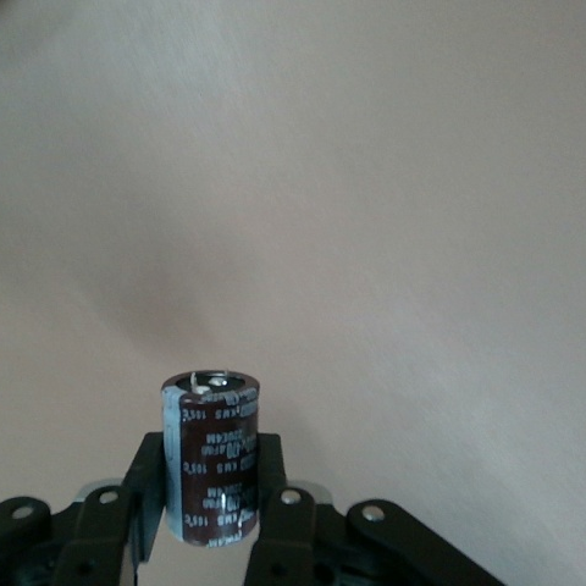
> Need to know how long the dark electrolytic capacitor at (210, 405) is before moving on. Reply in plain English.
Best guess, 52 mm.
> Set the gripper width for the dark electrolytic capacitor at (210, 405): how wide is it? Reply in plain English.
Somewhere near 27 mm.
